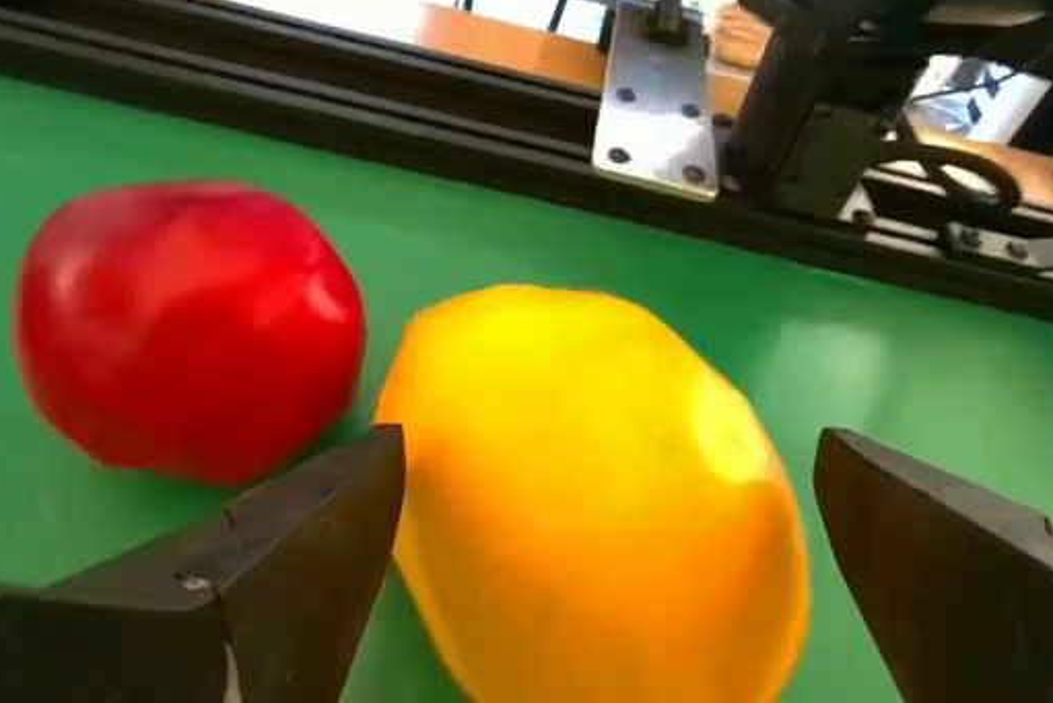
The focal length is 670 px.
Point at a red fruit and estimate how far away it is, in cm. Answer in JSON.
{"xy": [190, 330], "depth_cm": 12.8}
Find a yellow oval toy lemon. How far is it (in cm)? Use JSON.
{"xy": [602, 549], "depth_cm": 9.6}
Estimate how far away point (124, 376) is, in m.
0.13
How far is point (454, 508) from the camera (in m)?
0.11
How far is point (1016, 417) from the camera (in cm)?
22.8
